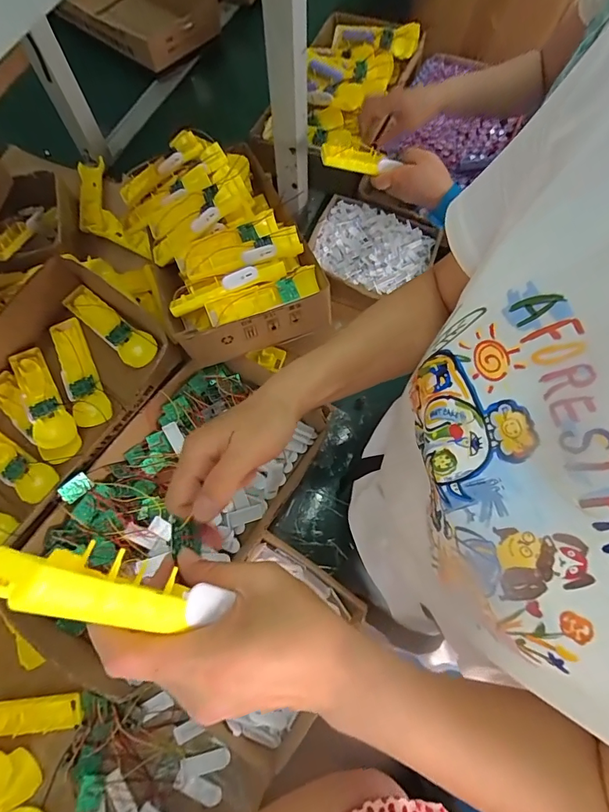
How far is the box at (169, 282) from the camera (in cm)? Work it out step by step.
Endpoints: (227, 150), (329, 329)
Physical span ≈ 32.5 cm
Span in pixels = √((329 − 227)² + (329 − 150)²) = 206 px
Focal length ≈ 430 px
Distance from the camera = focal length × physical span / span in pixels = 430 × 32.5 / 206 = 67.8 cm
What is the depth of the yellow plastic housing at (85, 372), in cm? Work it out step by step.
Endpoints: (57, 323), (97, 426)
Physical span ≈ 16.0 cm
Span in pixels = √((97 − 57)² + (426 − 323)²) = 110 px
Distance from the camera = focal length × physical span / span in pixels = 430 × 16.0 / 110 = 62.5 cm
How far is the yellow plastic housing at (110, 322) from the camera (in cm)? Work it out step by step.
Endpoints: (75, 289), (151, 362)
Physical span ≈ 15.5 cm
Span in pixels = √((151 − 75)² + (362 − 289)²) = 105 px
Distance from the camera = focal length × physical span / span in pixels = 430 × 15.5 / 105 = 63.5 cm
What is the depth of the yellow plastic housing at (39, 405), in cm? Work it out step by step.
Endpoints: (26, 350), (60, 448)
Physical span ≈ 14.6 cm
Span in pixels = √((60 − 26)² + (448 − 350)²) = 104 px
Distance from the camera = focal length × physical span / span in pixels = 430 × 14.6 / 104 = 60.4 cm
